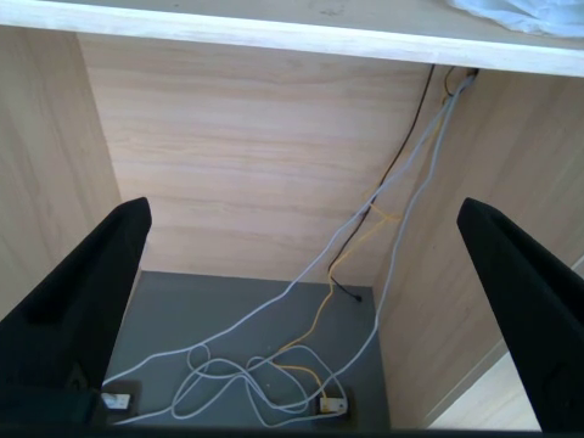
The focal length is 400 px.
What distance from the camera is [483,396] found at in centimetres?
71.0

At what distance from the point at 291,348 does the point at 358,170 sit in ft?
1.692

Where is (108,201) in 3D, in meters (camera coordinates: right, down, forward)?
(-0.434, -0.040, 0.957)

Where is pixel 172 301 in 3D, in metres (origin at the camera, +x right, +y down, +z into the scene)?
(-0.351, 0.244, 1.185)

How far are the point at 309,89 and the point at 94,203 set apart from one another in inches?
20.42

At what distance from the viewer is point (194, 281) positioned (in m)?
1.234

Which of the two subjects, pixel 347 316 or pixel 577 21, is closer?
pixel 577 21

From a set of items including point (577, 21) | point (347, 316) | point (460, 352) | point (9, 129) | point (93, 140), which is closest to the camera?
point (577, 21)

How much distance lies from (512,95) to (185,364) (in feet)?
3.117

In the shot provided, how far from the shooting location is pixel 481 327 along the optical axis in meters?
0.669

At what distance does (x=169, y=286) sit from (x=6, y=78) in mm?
758

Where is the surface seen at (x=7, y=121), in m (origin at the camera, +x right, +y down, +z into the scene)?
(-0.413, -0.143, 0.584)

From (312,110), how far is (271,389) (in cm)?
69.9

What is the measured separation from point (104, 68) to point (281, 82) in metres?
0.351

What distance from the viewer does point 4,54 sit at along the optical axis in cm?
56.8

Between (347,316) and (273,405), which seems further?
(347,316)

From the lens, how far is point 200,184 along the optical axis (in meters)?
1.001

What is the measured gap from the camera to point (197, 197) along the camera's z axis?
1030mm

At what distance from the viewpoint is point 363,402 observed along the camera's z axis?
1.046 meters

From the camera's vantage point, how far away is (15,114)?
0.599 meters

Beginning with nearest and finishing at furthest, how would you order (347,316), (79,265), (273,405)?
(79,265) → (273,405) → (347,316)

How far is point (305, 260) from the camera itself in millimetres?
1193

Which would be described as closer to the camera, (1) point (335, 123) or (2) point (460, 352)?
(2) point (460, 352)
